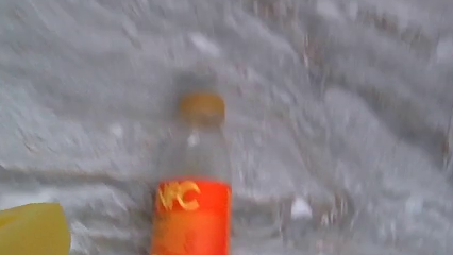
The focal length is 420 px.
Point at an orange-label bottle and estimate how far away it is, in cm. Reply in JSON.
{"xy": [191, 213], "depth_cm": 29.4}
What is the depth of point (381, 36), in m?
0.49
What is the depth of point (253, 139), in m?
0.39
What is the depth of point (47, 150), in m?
0.32
